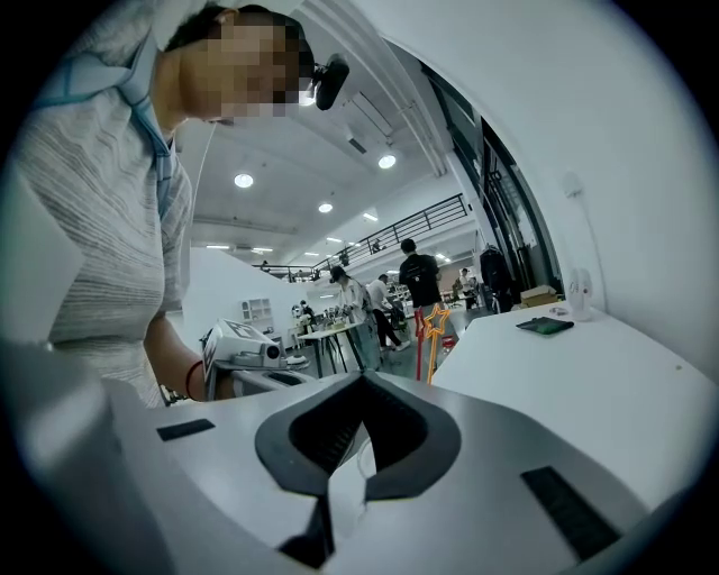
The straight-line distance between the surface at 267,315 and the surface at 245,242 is 3.4 metres.
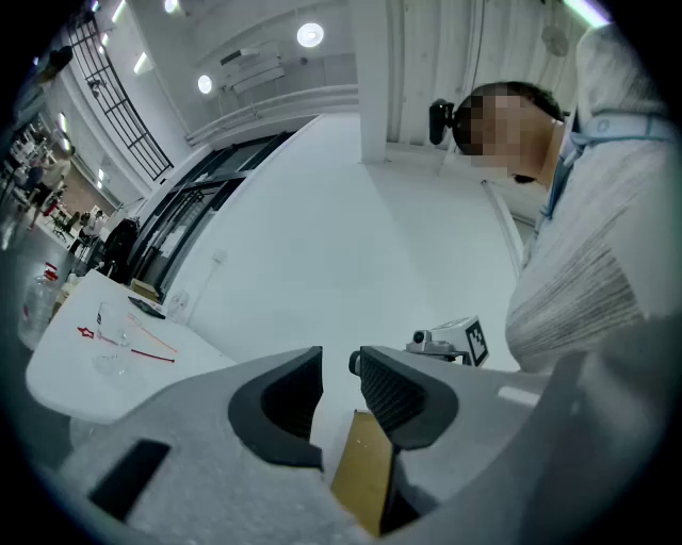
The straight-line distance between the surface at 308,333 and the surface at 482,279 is 1.0 metres.
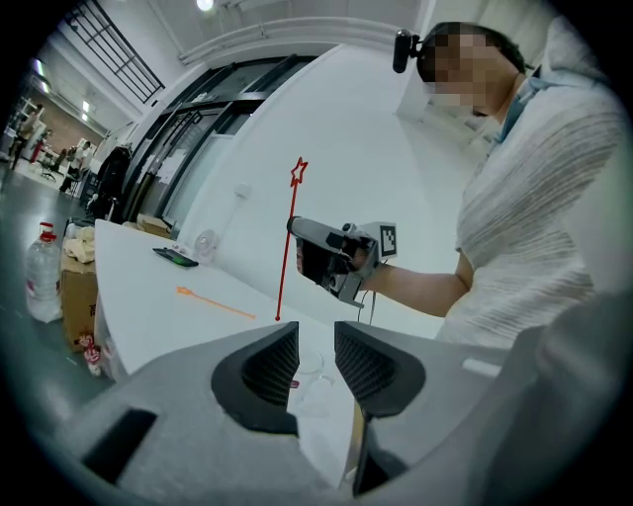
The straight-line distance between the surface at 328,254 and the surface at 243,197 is 0.9 metres.
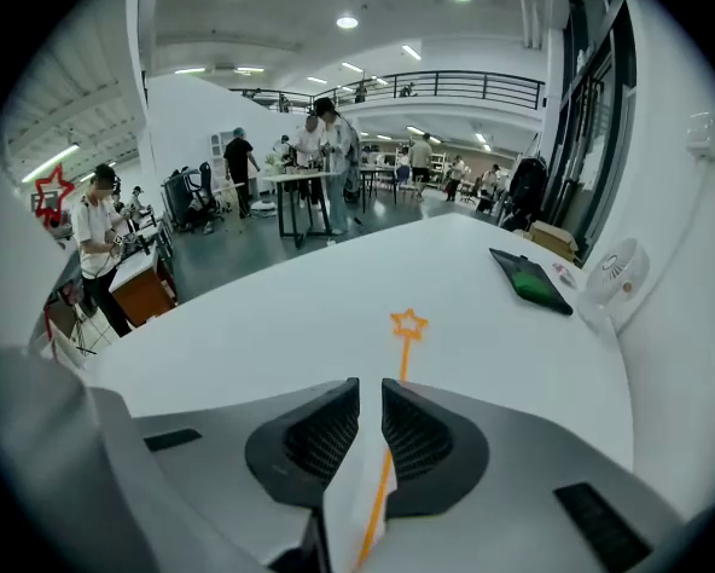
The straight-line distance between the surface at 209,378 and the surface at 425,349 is 0.2 metres.
